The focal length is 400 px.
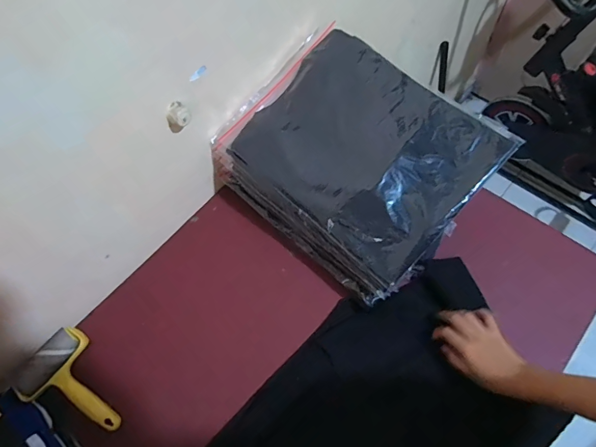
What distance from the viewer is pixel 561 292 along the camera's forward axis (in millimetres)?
665

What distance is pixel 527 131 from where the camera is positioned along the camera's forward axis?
59.49 inches

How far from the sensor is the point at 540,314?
2.195 ft

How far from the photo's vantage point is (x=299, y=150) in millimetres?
624

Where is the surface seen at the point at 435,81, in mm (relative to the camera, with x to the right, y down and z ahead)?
(458, -473, 1317)

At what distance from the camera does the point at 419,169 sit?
586mm

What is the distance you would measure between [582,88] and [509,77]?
0.476 meters

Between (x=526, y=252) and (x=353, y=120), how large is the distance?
15.19 inches

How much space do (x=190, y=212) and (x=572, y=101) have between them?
135.2cm

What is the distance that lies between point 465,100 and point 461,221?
1409 mm

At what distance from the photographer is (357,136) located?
62.0 cm

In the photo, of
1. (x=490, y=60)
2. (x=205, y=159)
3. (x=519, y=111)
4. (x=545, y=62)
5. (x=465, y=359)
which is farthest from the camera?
(x=490, y=60)

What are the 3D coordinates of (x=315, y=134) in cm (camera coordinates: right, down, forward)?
(2.8, -14.2, 62.9)

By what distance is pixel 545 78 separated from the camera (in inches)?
52.91

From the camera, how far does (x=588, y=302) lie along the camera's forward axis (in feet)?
2.116

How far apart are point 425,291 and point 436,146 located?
24.1 cm

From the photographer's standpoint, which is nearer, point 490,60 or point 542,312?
point 542,312

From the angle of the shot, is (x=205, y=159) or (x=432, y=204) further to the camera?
(x=205, y=159)

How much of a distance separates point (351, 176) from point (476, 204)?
11.29 inches

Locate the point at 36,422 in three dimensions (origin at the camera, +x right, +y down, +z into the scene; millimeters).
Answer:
(-379, 288, 574)

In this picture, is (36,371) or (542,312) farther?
(542,312)

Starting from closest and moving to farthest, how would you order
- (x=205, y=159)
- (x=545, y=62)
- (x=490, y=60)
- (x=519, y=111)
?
(x=205, y=159)
(x=545, y=62)
(x=519, y=111)
(x=490, y=60)

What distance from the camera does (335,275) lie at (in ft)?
2.150
